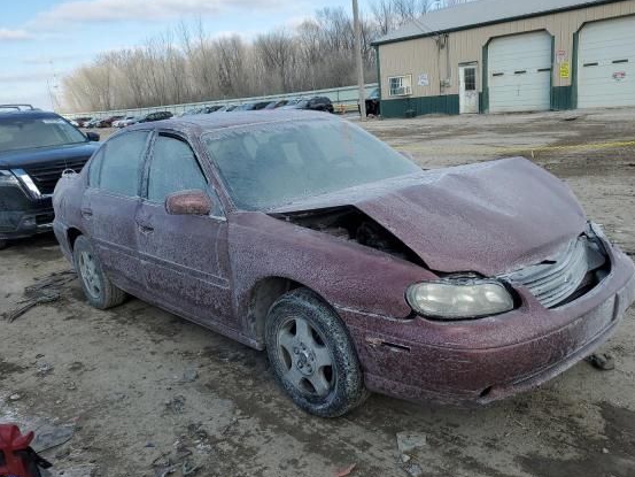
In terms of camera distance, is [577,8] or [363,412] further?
[577,8]

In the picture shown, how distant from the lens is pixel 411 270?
2606mm

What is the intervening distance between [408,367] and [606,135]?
1593 cm

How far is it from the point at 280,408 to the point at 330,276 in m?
0.96

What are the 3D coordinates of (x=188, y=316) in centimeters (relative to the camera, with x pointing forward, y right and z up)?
(396, -89, -54)

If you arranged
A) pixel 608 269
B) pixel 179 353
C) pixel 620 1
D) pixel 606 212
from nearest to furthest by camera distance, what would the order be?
pixel 608 269, pixel 179 353, pixel 606 212, pixel 620 1

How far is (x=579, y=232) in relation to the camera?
10.3ft

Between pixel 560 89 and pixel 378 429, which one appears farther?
pixel 560 89

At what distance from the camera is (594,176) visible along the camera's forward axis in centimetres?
955

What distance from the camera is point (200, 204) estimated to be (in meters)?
3.47

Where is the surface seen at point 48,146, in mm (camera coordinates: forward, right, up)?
(8448, -3932, 1342)

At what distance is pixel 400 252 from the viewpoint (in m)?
2.83

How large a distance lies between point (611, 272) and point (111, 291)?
3.93 metres

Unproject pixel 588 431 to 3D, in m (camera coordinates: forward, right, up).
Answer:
(2.79, 1.35, -0.96)

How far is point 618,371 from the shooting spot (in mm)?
3312

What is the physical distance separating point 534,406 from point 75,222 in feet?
13.4

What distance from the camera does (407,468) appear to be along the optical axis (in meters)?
2.66

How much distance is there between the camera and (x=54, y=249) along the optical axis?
7.85 meters

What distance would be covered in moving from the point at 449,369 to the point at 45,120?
8.46 metres

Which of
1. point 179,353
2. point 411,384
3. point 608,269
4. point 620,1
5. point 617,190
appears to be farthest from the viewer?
point 620,1

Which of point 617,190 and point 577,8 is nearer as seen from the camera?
point 617,190

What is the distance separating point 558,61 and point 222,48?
54.2 metres

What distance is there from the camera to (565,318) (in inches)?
102
